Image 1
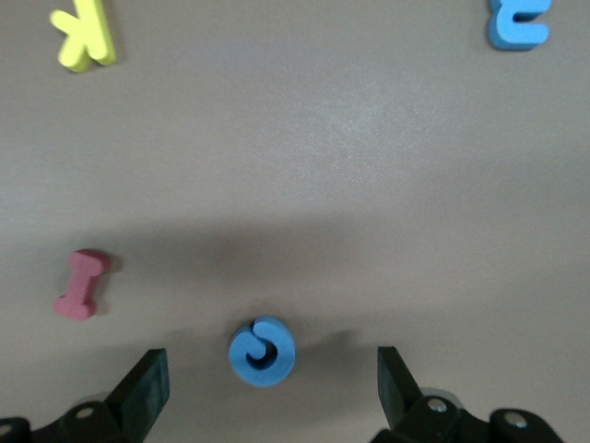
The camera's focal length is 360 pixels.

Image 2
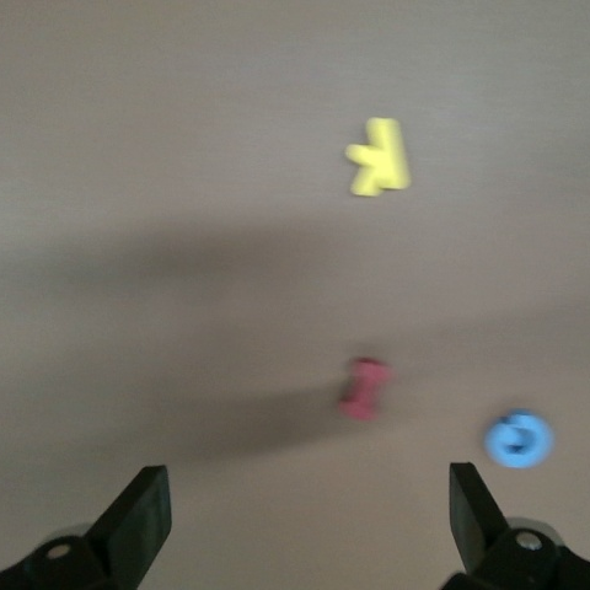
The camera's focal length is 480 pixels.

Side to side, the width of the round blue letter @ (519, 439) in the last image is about 1.4 in.
